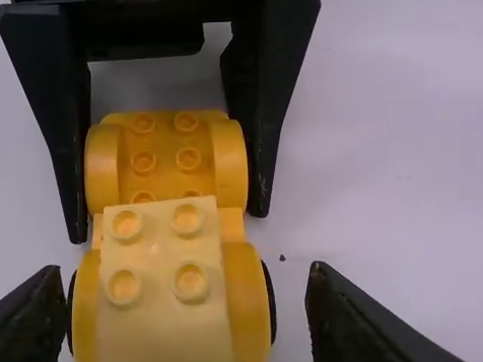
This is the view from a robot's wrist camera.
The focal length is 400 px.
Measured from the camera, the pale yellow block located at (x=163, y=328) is 9.8 centimeters away.
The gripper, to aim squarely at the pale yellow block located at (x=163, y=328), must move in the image down.
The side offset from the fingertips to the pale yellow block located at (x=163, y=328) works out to 0.6 centimeters to the left.
